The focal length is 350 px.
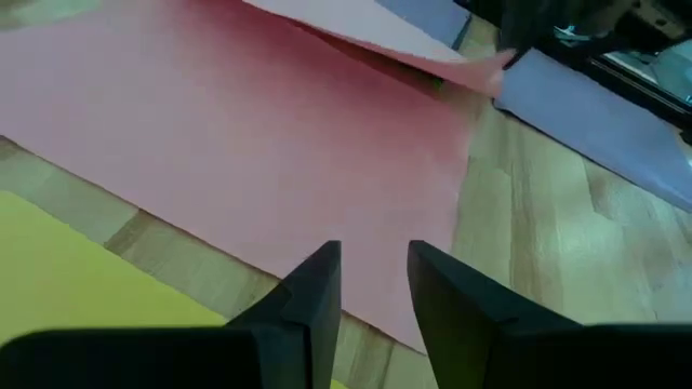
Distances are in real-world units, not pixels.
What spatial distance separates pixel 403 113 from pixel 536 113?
19.0 centimetres

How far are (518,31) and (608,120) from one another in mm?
352

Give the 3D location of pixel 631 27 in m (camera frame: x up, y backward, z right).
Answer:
(0.119, -0.240, 0.196)

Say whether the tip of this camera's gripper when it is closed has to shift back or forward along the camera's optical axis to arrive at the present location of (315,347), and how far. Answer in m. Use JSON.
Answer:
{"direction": "back", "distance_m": 0.047}

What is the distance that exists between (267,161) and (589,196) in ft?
1.02

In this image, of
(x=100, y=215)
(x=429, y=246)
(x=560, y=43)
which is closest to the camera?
(x=429, y=246)

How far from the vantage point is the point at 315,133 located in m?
0.26

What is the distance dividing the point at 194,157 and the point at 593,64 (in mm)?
592

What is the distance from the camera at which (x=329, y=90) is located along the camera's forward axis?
0.958 feet

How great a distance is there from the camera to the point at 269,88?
268mm

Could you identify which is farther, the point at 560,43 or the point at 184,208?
the point at 560,43

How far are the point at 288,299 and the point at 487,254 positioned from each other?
0.688ft

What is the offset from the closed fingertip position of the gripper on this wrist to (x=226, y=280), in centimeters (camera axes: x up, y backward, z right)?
(-2.2, -6.4, -7.1)

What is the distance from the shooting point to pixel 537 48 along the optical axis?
531mm

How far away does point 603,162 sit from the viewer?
38.6 cm

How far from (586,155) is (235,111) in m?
0.37

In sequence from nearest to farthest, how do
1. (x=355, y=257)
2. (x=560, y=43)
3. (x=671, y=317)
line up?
(x=355, y=257)
(x=671, y=317)
(x=560, y=43)

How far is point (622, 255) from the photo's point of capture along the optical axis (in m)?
0.30

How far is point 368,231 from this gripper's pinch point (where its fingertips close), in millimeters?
111

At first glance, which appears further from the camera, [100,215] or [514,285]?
[514,285]

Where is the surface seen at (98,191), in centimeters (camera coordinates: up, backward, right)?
(0.3, -17.7, -12.7)

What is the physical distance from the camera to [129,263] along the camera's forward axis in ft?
0.53

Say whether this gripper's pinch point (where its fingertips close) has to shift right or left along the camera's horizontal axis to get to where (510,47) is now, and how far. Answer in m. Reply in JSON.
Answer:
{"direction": "right", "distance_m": 0.087}

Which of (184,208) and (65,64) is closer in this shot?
(184,208)

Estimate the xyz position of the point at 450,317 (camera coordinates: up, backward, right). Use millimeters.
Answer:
(-26, -76, 22)

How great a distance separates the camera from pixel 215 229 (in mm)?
187

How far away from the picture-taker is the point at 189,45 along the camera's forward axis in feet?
0.86
